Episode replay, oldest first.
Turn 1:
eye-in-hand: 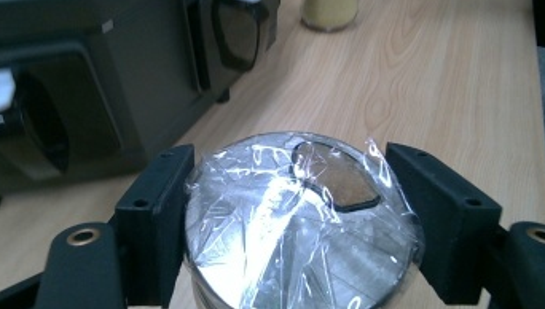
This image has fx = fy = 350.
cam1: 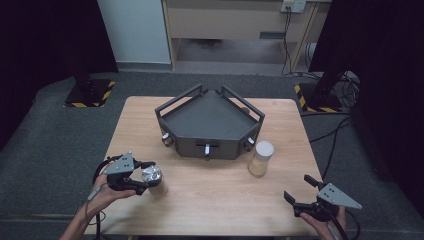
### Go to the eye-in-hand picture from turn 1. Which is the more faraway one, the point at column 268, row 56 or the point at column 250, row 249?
The point at column 268, row 56 is further away.

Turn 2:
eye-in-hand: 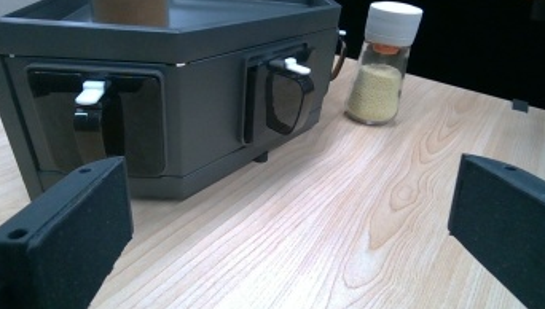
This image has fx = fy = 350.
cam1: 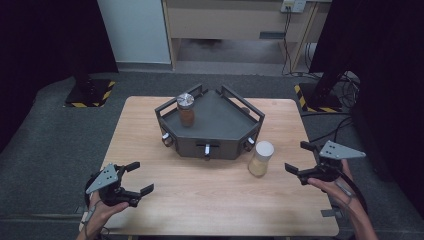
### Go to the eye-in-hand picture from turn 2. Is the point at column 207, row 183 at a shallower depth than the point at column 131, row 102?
nope

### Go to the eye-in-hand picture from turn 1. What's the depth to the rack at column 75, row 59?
That's 191 millimetres.

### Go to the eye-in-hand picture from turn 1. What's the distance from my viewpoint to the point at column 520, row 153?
Close to 336 millimetres.

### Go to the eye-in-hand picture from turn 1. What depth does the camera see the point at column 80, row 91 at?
Roughly 207 millimetres.

